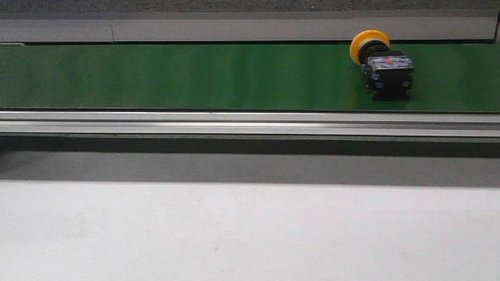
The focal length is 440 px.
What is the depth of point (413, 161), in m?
0.403
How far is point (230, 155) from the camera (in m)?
0.416
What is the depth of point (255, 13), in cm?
68.0
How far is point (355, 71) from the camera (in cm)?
42.0
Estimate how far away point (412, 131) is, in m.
0.361
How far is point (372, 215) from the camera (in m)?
0.340
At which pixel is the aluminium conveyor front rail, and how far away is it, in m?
(140, 124), 0.369 m
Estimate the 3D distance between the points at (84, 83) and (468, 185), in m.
0.350
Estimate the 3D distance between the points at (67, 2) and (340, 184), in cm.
52.1
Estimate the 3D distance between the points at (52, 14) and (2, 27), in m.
0.090
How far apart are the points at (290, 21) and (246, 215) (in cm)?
39.9
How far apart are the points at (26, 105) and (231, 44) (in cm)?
20.7
